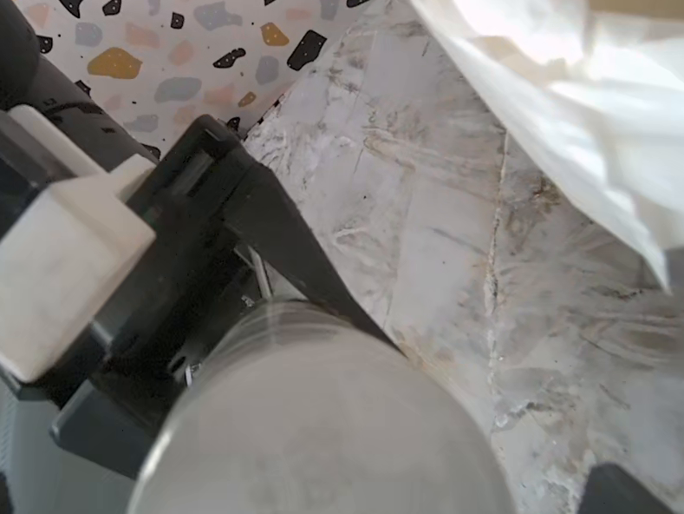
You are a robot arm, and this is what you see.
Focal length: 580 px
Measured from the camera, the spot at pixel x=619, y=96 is 7.6 cm away.
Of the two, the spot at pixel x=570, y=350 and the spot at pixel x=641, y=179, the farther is the spot at pixel x=570, y=350.
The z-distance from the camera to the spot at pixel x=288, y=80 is 75.9 cm.
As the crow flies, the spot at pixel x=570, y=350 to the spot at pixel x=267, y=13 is 51.1 cm.
